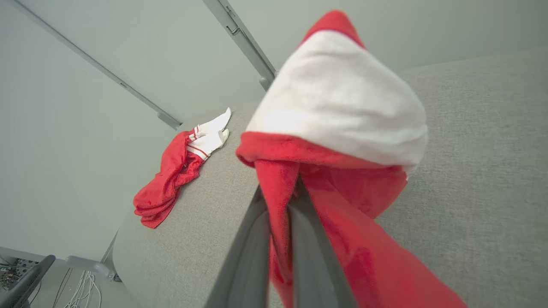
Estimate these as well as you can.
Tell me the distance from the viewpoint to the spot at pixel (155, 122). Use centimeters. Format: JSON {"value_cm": 133.9}
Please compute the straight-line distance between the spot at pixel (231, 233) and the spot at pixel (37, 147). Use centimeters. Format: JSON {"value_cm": 118.4}
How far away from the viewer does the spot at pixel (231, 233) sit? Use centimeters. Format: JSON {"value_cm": 31.0}
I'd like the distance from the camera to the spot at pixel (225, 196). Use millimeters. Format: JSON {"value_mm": 356}
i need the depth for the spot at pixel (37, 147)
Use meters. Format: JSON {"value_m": 0.909}
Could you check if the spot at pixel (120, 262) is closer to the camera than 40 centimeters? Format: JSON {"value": false}
